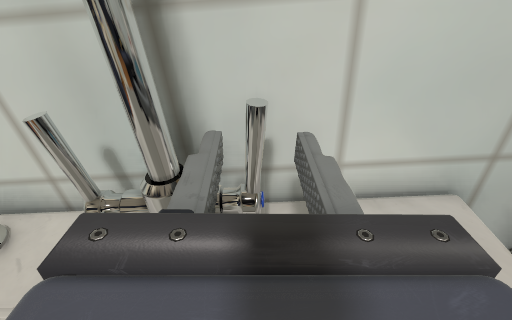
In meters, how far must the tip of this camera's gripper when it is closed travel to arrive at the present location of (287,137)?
0.09

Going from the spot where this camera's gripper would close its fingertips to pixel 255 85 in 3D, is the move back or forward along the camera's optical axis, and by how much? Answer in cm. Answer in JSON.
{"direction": "forward", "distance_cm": 5.6}

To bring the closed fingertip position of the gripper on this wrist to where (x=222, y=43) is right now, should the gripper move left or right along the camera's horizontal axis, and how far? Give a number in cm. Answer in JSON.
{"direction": "left", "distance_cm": 2.8}

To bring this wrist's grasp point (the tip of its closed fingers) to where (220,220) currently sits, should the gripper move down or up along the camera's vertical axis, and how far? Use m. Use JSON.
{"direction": "down", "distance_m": 0.026}

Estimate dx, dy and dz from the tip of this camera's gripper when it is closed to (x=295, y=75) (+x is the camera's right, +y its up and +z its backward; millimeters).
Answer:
(30, 60, -51)

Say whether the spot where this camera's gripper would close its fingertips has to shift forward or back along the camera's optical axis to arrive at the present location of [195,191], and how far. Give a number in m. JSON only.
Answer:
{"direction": "back", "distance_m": 0.058}

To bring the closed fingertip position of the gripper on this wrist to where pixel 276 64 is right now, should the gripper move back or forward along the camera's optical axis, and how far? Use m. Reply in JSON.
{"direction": "forward", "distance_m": 0.046}

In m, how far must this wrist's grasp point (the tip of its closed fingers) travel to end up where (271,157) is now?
0.10

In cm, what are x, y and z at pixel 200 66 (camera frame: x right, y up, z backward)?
(-4.4, 7.5, -21.1)

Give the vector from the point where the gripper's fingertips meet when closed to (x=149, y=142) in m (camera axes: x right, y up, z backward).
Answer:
(-0.073, 0.003, -0.011)

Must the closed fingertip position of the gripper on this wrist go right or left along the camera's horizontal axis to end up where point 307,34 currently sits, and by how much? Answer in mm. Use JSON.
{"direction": "right", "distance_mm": 37}

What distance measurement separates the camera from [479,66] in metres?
0.21

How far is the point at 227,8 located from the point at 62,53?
0.14 meters

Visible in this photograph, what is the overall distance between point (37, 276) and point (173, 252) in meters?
0.25

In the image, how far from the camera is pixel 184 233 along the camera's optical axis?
0.07m

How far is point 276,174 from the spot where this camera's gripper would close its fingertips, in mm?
113

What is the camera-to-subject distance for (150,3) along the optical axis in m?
0.19

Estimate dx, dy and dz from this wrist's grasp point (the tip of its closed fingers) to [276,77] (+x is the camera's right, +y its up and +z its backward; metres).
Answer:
(0.015, 0.059, -0.052)

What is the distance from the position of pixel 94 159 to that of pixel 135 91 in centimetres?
14.7

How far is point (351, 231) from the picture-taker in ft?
0.24
